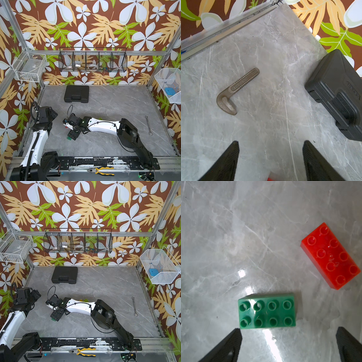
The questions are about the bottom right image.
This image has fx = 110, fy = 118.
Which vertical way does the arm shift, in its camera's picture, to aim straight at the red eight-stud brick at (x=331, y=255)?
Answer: up
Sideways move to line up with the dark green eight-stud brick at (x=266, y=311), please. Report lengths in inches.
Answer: 0.9 left
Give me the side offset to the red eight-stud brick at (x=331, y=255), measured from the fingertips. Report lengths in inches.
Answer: 1.9 right
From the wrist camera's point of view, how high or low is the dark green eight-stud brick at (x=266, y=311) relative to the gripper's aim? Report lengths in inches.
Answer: 0.1 up
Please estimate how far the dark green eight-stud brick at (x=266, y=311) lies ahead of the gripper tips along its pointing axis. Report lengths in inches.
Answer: 0.9
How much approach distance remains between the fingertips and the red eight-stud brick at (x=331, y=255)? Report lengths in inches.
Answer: 1.9
